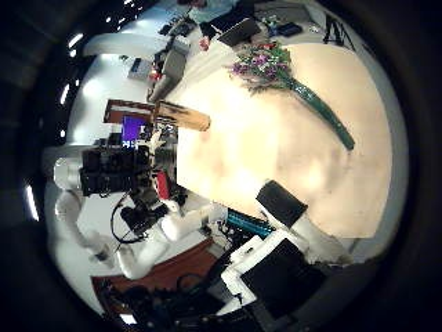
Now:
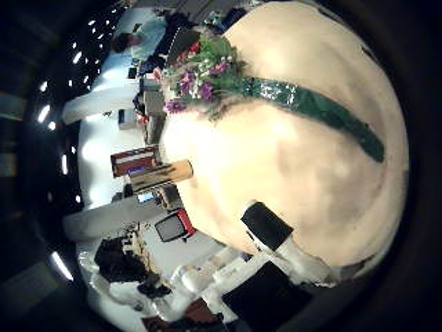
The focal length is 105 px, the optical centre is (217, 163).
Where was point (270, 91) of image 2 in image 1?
[300, 89]
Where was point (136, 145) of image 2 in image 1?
[136, 99]
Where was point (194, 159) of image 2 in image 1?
[215, 117]
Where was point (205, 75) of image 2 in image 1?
[274, 63]
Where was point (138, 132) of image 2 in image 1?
[145, 86]
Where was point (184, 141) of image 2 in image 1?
[211, 100]
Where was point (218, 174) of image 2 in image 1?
[237, 131]
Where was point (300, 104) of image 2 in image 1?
[312, 101]
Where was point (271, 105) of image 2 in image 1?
[296, 97]
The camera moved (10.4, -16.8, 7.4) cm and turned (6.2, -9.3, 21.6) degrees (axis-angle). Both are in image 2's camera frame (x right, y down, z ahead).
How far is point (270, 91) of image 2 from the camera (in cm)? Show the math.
Same point in image 1: (300, 89)
Lens distortion: too large to triangulate
Depth by eye ≈ 12.5 cm
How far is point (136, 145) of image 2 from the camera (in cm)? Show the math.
Same point in image 1: (136, 99)
Lens distortion: too large to triangulate
Depth by eye ≈ 320.8 cm
